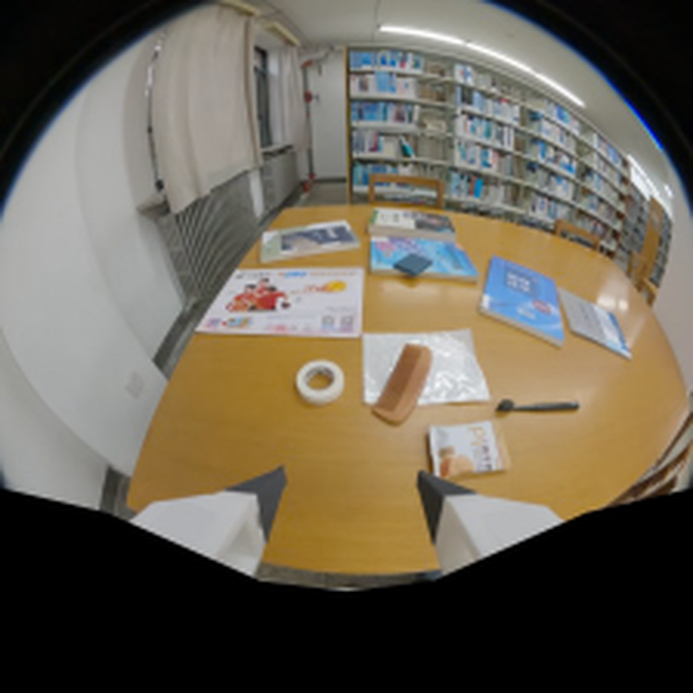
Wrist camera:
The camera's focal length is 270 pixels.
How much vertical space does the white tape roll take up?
16 millimetres.
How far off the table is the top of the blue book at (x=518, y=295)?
17 millimetres.
